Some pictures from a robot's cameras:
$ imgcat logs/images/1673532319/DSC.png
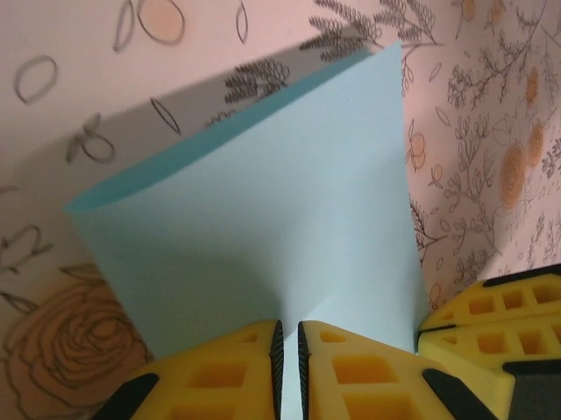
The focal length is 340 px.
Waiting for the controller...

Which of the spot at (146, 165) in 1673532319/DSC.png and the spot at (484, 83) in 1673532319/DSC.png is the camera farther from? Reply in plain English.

the spot at (484, 83) in 1673532319/DSC.png

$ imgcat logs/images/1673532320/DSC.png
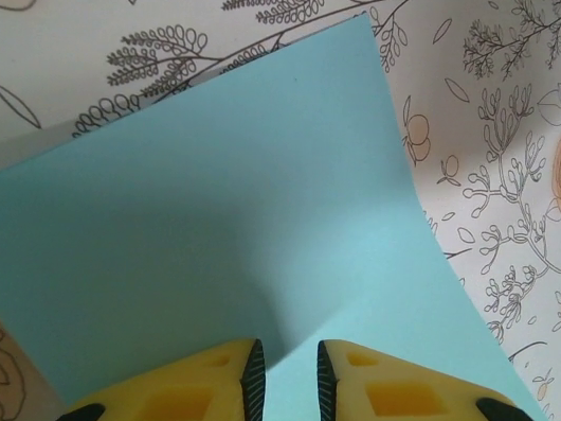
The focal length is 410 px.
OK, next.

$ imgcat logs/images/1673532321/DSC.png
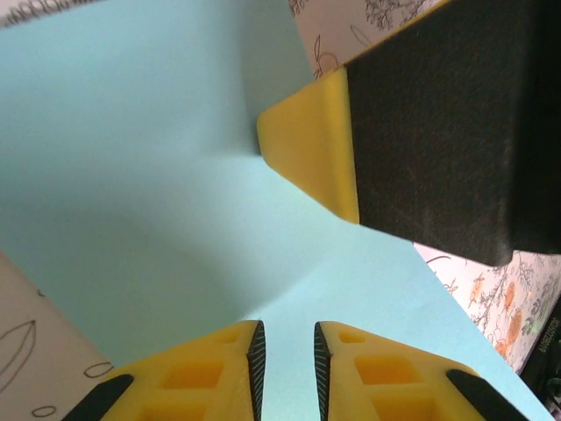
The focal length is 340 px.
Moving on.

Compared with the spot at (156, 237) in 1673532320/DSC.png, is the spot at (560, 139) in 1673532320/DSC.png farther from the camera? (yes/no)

Yes.

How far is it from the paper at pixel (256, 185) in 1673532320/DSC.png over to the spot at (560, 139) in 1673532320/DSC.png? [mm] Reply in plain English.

Roughly 146 mm in a straight line.

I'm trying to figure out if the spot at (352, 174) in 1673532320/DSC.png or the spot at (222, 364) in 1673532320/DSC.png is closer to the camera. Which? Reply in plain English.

The nearer one is the spot at (222, 364) in 1673532320/DSC.png.

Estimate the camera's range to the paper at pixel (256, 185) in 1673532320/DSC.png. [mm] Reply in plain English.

89 mm.

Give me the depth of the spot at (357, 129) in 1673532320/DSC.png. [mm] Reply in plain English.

104 mm, roughly.

